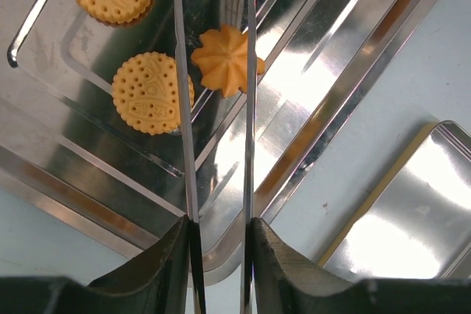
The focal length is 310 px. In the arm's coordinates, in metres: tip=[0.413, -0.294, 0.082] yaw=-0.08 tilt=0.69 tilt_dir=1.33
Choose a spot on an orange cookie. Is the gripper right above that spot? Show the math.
Orange cookie: at (145, 96)
Where the gripper would land: (210, 194)
Error right in the image ≈ -0.039 m
Error up in the image ≈ 0.065 m
Image right, in the arm's axes = (cos(yaw), sin(yaw)) = (cos(-0.08), sin(-0.08)) = (0.997, -0.080)
Image up, in the arm's axes = (-sin(yaw), cos(yaw)) = (0.080, 0.997)
Move = error right * image right + error up * image up = -0.039 * (0.997, -0.080) + 0.065 * (0.080, 0.997) = (-0.034, 0.068) m
New position = tip + move = (0.413, -0.294) + (-0.034, 0.068) = (0.379, -0.226) m
Length of the move = sqrt((-0.034)^2 + 0.068^2) = 0.076 m
Lined up (within 0.02 m)? 0.076 >= 0.02, so no
